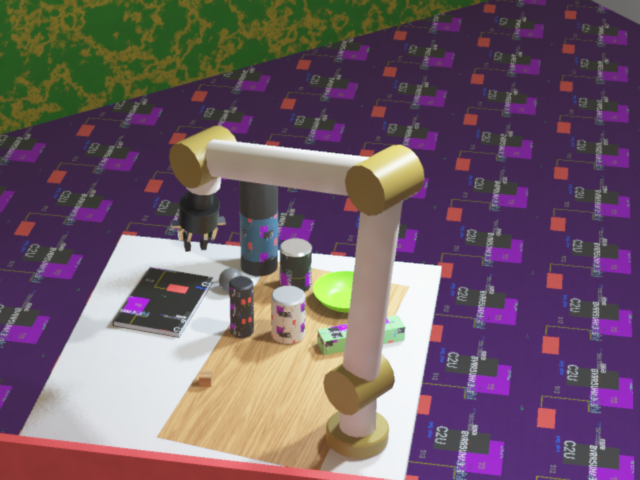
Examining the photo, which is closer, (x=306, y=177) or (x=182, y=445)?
(x=306, y=177)

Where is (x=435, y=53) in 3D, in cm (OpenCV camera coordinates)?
(50.1, -80.8, 663.9)

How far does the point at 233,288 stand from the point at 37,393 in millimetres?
1497

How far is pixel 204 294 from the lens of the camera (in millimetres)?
3508

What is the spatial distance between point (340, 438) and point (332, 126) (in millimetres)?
3143

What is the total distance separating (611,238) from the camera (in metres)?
5.381

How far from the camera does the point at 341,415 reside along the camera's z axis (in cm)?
303.6

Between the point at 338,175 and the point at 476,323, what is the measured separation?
2.262 meters

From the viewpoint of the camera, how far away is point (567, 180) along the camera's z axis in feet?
18.772

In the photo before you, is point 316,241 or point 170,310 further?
point 316,241

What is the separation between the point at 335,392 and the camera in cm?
298.8

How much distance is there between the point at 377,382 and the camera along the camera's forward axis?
117.11 inches

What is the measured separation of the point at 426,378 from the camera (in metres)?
4.686

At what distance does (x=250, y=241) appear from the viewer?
11.592ft

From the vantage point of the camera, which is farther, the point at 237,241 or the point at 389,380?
the point at 237,241

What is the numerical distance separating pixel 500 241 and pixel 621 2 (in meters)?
2.094

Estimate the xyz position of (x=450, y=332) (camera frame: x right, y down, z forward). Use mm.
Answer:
(417, 295, 4891)

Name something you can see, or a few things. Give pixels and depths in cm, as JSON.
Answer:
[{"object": "book", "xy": [163, 302], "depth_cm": 346.2}]
